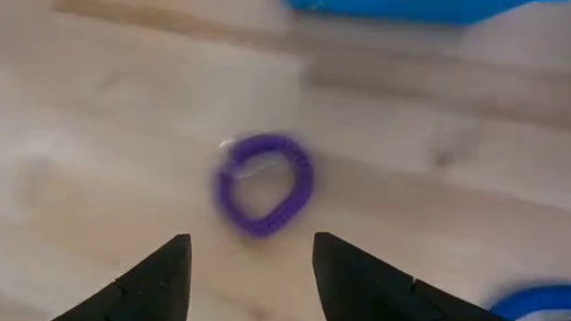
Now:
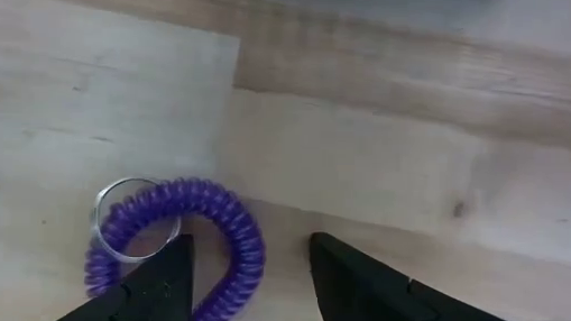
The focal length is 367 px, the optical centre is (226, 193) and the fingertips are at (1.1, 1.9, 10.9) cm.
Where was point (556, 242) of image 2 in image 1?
[516, 186]
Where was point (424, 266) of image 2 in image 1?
[418, 196]
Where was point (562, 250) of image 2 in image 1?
[520, 191]
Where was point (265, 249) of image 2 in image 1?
[315, 178]
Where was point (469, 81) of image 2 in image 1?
[456, 82]
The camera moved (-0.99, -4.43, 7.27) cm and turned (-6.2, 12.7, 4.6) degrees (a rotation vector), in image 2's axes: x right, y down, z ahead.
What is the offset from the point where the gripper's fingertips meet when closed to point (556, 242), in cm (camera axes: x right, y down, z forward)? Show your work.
Match in image 1: (516, 186)
Lens distortion: small
Without the rotation = (516, 186) rotated by (6.2, -12.7, -4.6) degrees = (401, 132)
Parallax in x = 401 - 556 = -155 px
Pixels from centre = 401 - 226 = 175 px
Depth = (focal length * move right - pixels from centre * move ahead) / parallax = (367 * (-0.99) - 175 * 7.27) / (-155) = (-363.33 - 1272.25) / (-155) = -1635.58 / (-155) = 10.6 cm
Right of the camera ~ 9.7 cm
Down from the camera ~ 1.4 cm
From the fingertips = (right, down, depth) - fingertips = (9.7, 1.4, 10.6) - (1.1, 1.9, 10.9) = (8.6, -0.5, -0.3) cm
Would the fingertips close on that exact spot? no
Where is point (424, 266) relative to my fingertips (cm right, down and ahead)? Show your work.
Match in image 1: (418, 196)
Lens distortion: small
Without the rotation = (418, 196) rotated by (6.2, -12.7, -4.6) degrees = (323, 146)
Parallax in y = 146 - 266 = -120 px
Pixels from centre = 146 - 193 = -47 px
Depth = (focal length * move down - pixels from centre * move ahead) / parallax = (367 * (-4.43) - (-47) * 7.27) / (-120) = (-1625.81 - (-341.69)) / (-120) = -1284.12 / (-120) = 10.7 cm
Right of the camera = (x - centre x) * depth / focal length = (424 - 226) * 10.7 / 367 = 5.8 cm
Down from the camera = (y - centre y) * depth / focal length = (266 - 193) * 10.7 / 367 = 2.1 cm
From the fingertips = (right, down, depth) - fingertips = (5.8, 2.1, 10.7) - (1.1, 1.9, 10.9) = (4.7, 0.2, -0.2) cm
Would the fingertips close on that exact spot? maybe
